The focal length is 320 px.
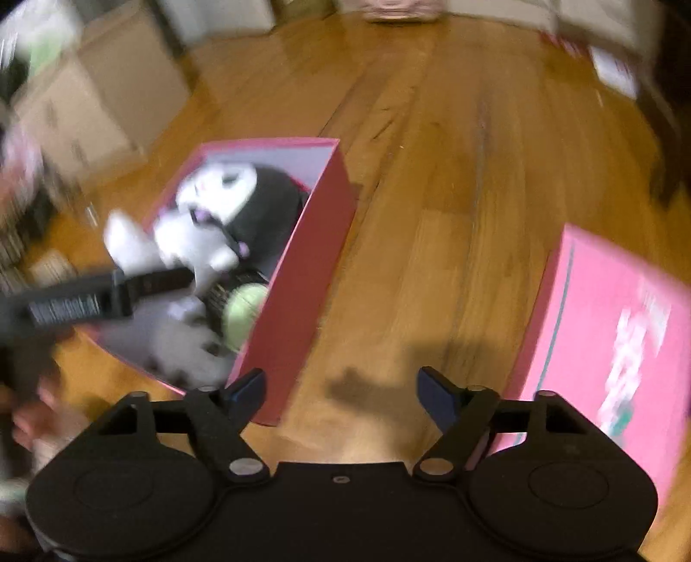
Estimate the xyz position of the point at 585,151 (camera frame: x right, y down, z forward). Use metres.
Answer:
(0.434, -0.268, 0.398)

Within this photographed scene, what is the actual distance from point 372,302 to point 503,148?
1.131 feet

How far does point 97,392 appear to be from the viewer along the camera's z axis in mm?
387

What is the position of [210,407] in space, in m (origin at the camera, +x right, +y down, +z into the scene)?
(-0.037, 0.029, 0.084)

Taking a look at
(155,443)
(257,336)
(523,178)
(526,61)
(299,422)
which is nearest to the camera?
(155,443)

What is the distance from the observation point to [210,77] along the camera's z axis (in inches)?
33.18

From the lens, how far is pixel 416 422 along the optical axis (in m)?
0.295

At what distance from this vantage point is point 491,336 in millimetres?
317

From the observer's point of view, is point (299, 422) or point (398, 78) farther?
point (398, 78)

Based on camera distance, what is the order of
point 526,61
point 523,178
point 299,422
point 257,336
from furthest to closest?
1. point 526,61
2. point 523,178
3. point 299,422
4. point 257,336

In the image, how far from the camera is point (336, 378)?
333 mm

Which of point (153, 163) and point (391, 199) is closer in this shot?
point (391, 199)

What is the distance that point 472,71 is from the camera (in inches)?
21.65

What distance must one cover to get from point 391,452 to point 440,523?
0.889 feet

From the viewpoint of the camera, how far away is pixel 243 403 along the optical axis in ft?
0.351

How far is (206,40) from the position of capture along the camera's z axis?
119.4cm

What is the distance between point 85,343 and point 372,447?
501 mm

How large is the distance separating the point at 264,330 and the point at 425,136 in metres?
0.412

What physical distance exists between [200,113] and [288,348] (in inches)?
29.88

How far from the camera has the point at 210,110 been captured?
69.8cm

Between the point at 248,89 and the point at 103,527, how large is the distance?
0.915 metres

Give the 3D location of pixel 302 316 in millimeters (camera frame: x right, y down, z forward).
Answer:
(-36, 13, 322)

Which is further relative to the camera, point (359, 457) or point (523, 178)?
point (523, 178)
